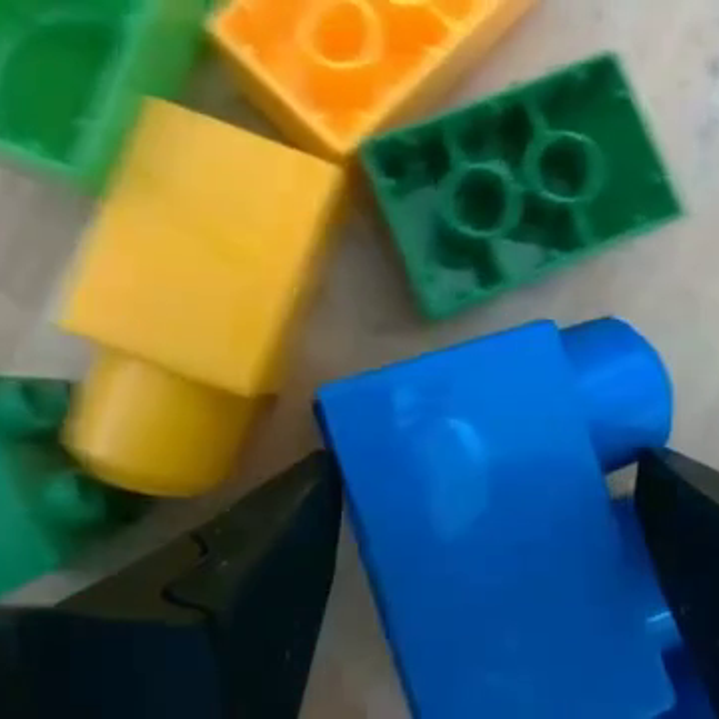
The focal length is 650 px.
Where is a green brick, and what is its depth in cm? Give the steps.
Position in the image: (512, 180)
Endpoints: (483, 98), (554, 268)
Size in the image = sqrt((554 - 483)^2 + (268 - 98)^2) = 184 px
True size ≈ 3.1 cm
Distance = focal length * true size / size in the image = 650 * 3.1 / 184 = 11.0 cm
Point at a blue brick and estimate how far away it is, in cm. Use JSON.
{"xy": [504, 508], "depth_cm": 9.6}
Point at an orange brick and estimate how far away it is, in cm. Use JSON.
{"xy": [352, 48], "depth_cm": 10.9}
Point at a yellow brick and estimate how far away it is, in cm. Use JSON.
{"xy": [190, 270], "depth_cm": 9.7}
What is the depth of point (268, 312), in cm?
9.8
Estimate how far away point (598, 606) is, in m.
0.096
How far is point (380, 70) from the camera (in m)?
0.108
